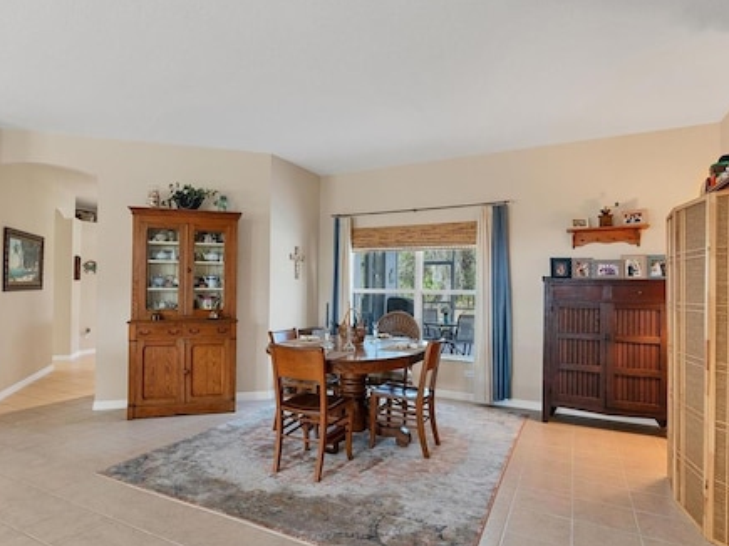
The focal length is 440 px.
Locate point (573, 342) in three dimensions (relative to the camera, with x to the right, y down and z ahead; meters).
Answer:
(1.96, 0.66, 4.33)

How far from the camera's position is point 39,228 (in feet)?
18.1

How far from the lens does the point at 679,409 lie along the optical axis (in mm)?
2883

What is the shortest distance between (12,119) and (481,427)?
5307 mm

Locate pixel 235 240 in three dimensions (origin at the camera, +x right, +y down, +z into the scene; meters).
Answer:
(-1.40, -0.35, 4.65)

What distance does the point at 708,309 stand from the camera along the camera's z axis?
2.45 m

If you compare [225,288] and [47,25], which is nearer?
[47,25]

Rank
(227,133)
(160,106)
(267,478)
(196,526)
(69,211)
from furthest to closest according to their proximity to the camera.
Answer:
1. (69,211)
2. (227,133)
3. (160,106)
4. (267,478)
5. (196,526)

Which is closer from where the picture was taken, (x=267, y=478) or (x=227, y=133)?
(x=267, y=478)

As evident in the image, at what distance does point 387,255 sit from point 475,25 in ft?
11.5

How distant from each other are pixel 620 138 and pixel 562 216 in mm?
925

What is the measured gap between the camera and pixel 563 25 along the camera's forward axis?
2684mm

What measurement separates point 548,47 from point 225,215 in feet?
10.6

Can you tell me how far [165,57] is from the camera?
2.94m

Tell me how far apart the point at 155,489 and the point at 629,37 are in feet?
13.4

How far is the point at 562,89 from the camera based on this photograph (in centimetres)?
356

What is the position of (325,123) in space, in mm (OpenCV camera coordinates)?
(-384, -1417, 4188)

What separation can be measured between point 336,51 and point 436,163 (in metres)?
2.84

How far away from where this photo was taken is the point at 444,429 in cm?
412

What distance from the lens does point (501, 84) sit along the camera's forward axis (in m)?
3.45

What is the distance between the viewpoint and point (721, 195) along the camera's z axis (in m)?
2.40

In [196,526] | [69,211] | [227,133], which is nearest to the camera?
[196,526]

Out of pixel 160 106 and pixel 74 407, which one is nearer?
pixel 160 106
